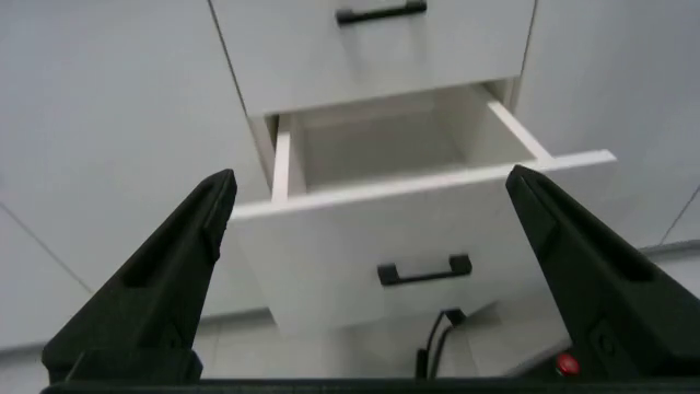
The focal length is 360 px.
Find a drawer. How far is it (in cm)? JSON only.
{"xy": [310, 64], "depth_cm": 43.8}
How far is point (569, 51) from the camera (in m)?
0.47
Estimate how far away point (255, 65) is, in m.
0.43
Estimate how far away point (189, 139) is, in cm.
48.0
